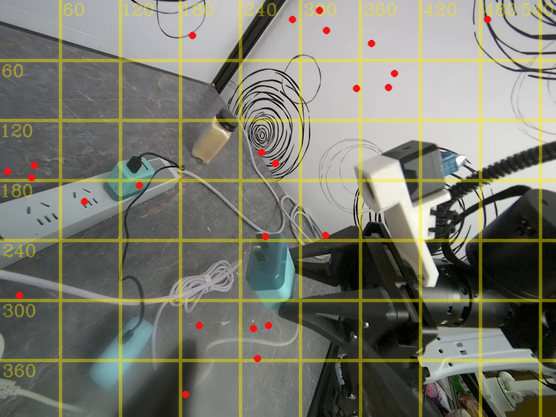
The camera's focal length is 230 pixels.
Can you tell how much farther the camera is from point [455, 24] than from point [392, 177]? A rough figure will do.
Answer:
35 cm
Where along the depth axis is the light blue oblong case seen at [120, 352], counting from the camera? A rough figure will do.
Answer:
21 cm
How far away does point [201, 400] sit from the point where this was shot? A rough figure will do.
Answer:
27 cm
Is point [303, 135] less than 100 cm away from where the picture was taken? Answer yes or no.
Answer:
yes
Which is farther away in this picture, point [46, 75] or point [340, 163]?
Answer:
point [340, 163]
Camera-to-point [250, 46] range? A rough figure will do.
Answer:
69 cm
